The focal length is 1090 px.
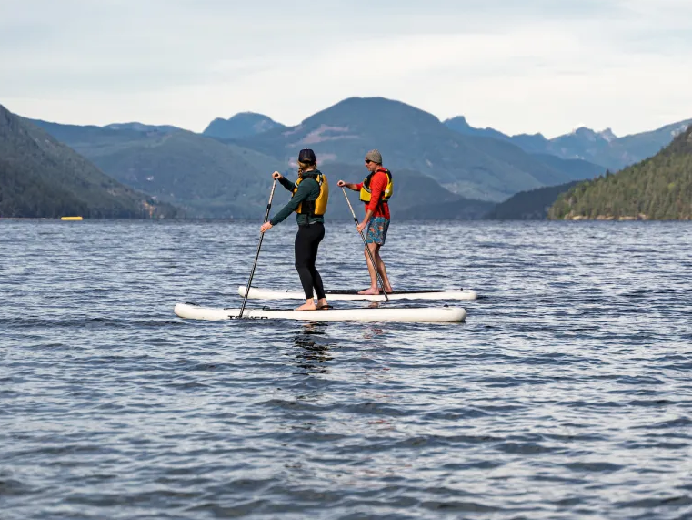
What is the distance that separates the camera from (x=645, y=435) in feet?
44.3

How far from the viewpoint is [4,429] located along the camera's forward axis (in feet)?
46.7

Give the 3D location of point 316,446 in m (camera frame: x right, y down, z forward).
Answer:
(-0.35, 2.28, 13.22)

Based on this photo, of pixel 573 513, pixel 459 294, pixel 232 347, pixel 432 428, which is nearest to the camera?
pixel 573 513

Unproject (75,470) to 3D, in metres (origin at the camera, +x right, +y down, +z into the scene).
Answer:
(-2.95, 2.30, 11.94)

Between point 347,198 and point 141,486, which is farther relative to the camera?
point 347,198

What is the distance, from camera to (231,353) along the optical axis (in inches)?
848

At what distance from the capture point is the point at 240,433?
45.5 ft

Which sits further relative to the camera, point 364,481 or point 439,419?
point 439,419

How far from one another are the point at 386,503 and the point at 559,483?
6.31 ft

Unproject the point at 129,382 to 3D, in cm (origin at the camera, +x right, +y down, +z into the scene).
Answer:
(-356, 201, 1798)

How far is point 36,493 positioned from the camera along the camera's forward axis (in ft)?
36.4

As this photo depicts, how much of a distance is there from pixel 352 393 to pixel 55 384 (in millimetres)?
4886

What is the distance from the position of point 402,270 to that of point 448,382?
3547 centimetres

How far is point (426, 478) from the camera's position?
1153 cm

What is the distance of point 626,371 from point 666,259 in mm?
52570

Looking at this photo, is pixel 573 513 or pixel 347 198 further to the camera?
pixel 347 198

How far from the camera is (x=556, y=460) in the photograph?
40.0 feet

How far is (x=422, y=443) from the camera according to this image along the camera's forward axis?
524 inches

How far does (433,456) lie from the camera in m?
12.5

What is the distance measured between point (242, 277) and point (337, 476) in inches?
1500

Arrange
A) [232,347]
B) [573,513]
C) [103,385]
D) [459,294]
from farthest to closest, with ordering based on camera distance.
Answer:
[459,294] > [232,347] > [103,385] > [573,513]

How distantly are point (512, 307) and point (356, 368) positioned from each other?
43.8 feet
